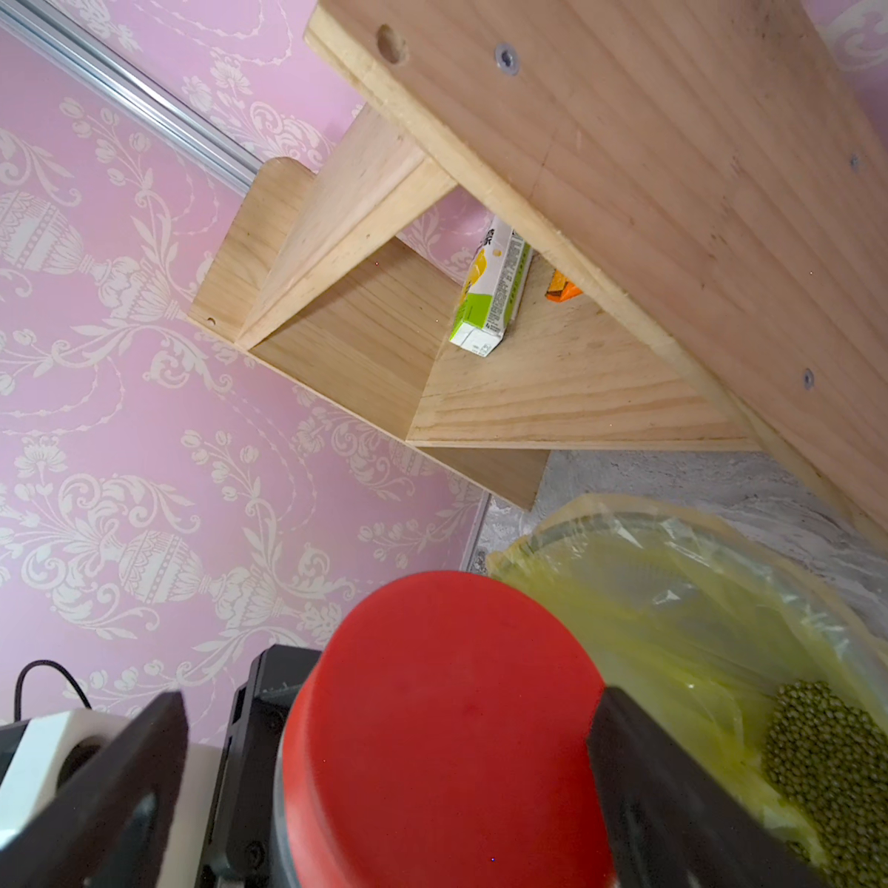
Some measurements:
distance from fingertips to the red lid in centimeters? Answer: 1.3
